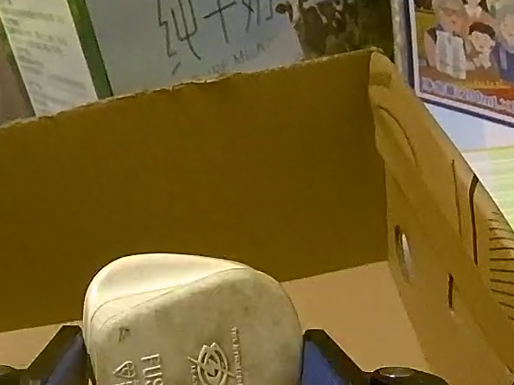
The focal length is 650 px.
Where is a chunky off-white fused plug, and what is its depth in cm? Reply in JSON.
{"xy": [192, 344], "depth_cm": 12.3}
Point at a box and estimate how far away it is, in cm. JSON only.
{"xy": [312, 172], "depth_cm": 31.5}
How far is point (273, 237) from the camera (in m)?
0.337
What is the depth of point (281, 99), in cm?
29.0
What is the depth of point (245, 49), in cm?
39.6
